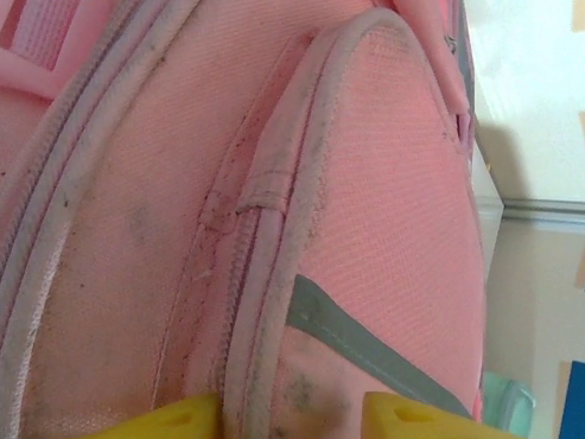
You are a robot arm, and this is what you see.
How far away does the surface at (245, 272) sit from the point where this was shot? In cm, please. Answer: roughly 8.5 centimeters
Estimate how far from the lens the surface at (243, 95) is. In cm, please. Answer: roughly 11.0 centimeters
camera to the surface at (156, 82) distance pls
In cm, please. Answer: roughly 9.1 centimeters
Please estimate how far the surface at (316, 115) lies from the surface at (152, 329). In cm, please. Answer: roughly 5.5 centimeters
